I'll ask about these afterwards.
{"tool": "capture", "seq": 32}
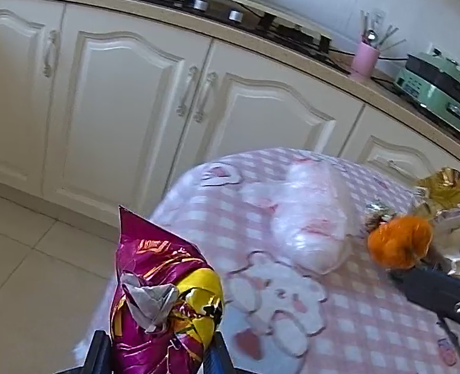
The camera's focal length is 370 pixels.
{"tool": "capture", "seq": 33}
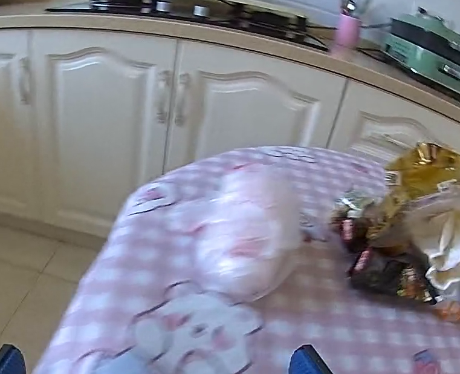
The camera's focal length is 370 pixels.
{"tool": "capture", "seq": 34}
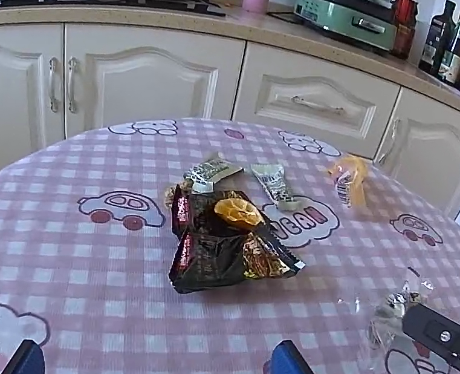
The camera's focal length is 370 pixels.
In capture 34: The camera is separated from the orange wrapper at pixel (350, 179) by 33.8 cm.
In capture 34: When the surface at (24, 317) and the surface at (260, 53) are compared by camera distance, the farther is the surface at (260, 53).
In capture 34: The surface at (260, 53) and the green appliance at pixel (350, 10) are 31.3 cm apart.
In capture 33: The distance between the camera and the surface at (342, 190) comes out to 42.0 cm.
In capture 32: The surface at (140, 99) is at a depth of 96.4 cm.
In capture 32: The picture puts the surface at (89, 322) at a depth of 92.5 cm.
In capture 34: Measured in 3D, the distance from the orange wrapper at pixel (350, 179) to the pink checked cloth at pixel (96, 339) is 25.8 cm.
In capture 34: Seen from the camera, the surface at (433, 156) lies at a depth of 96.8 cm.
